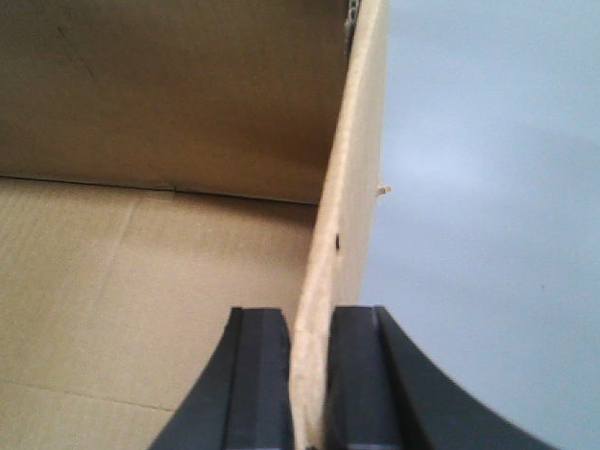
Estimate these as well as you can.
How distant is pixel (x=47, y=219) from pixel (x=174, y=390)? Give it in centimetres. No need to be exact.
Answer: roughly 16 centimetres
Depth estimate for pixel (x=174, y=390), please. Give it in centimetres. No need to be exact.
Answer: roughly 29 centimetres
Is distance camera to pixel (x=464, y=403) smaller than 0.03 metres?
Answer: no
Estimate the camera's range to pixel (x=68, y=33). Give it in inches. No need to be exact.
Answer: roughly 9 inches
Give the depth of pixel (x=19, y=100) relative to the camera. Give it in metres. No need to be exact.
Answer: roughly 0.28 metres
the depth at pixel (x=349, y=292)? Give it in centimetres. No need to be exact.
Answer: roughly 16 centimetres
